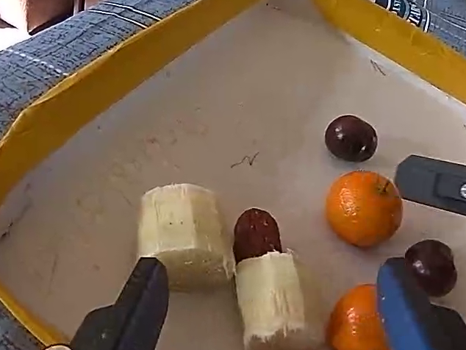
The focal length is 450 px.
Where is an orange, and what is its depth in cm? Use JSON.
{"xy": [363, 203], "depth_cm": 20.4}
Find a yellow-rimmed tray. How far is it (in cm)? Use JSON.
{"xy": [224, 96], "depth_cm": 25.8}
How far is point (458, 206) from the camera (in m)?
0.157
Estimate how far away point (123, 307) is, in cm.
8.9
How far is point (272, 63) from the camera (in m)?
0.297
